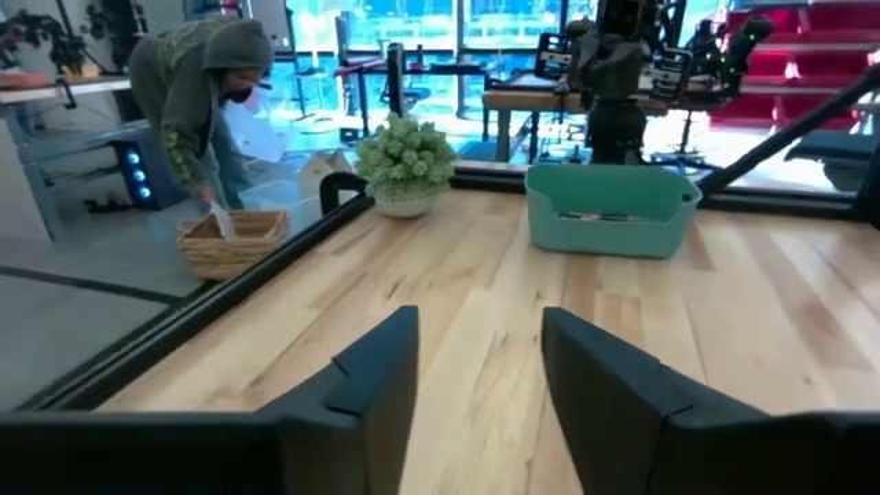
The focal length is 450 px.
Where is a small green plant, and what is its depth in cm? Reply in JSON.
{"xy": [407, 156], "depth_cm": 59.7}
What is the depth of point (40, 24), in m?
2.676
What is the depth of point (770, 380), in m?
0.350
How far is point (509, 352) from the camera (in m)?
0.389
